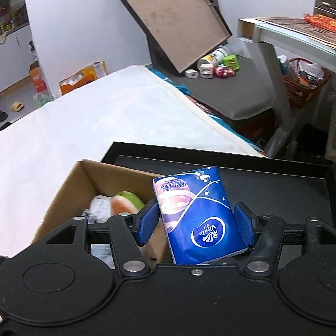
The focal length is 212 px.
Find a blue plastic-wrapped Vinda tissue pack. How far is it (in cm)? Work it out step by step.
Position in the image: (198, 217)
Opposite edges: (164, 225), (230, 207)
Size in the image = sqrt((230 - 164)^2 + (225 - 207)^2) = 68 px
Real size: about 4.3 cm
Depth = focal length * real size / size in the image = 212 * 4.3 / 68 = 13.4 cm
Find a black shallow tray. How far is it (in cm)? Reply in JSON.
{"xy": [291, 183], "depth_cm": 33.9}
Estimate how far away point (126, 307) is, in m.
0.04
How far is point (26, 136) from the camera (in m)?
0.47
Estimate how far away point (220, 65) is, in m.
0.75
